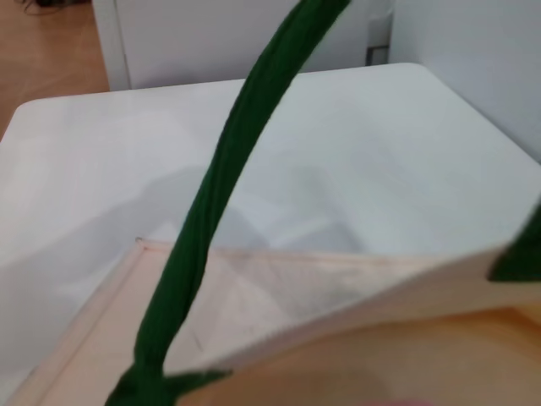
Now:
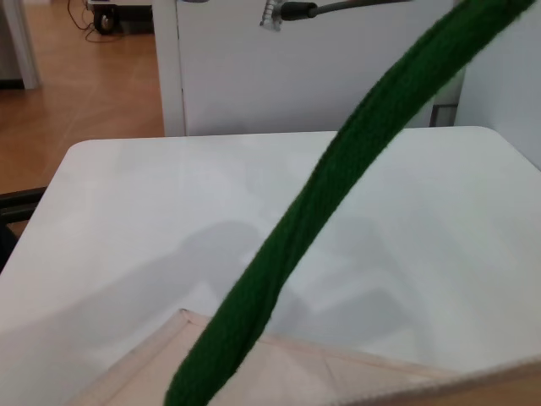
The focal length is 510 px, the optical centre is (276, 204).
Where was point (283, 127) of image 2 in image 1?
[227, 77]
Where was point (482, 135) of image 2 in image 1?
[411, 71]
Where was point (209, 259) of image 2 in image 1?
[161, 196]
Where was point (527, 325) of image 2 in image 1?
[443, 224]
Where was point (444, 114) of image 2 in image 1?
[379, 54]
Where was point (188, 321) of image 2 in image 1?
[145, 248]
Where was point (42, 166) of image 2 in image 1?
out of view
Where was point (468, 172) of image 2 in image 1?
[398, 103]
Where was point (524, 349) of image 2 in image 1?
[440, 243]
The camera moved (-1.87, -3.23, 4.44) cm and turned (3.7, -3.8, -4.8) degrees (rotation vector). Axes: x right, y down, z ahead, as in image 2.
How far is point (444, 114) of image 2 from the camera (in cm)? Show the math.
In image 1: (379, 54)
Lens distortion: small
Without the rotation = (379, 54) rotated by (-3.7, 3.8, 4.8) degrees = (424, 97)
Disparity in x = 424 − 444 = -20 px
Pixels from centre = 424 − 276 = 148 px
Depth = (focal length × move right − pixels from centre × move ahead) / disparity = (510 × (-1.87) − 148 × 4.44) / (-20) = (-953.7 − 657.12) / (-20) = -1610.82 / (-20) = 80.5 cm
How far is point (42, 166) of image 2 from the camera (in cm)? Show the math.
In image 1: out of view, so can't triangulate
Depth ≈ 200.4 cm
